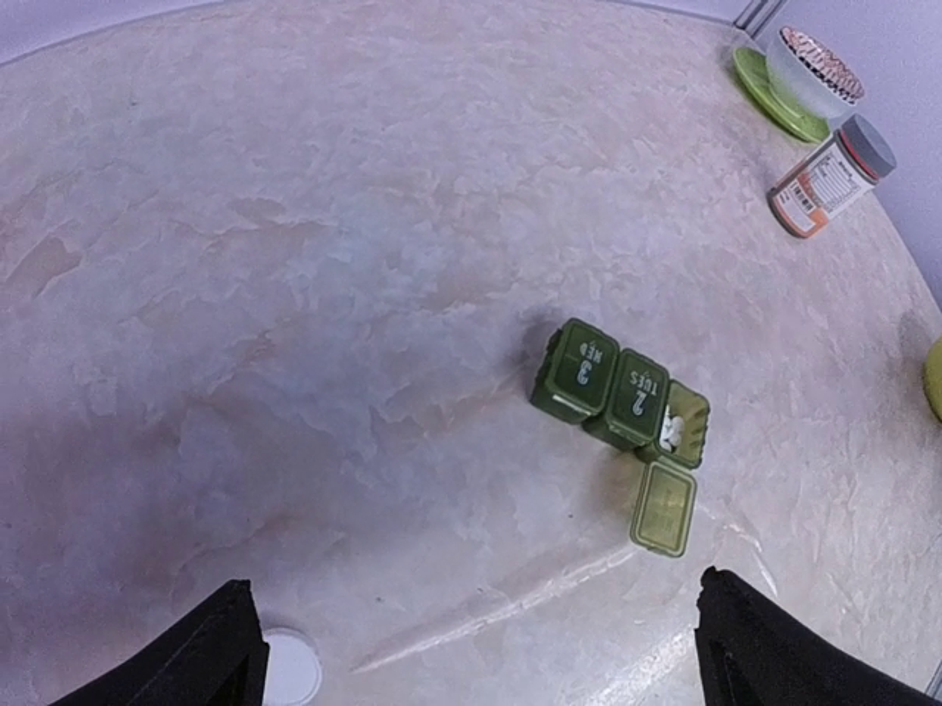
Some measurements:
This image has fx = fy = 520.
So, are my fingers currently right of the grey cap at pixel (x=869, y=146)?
no
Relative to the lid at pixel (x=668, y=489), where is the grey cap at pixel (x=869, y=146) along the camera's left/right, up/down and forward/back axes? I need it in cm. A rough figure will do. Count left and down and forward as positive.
-19, -21, +6
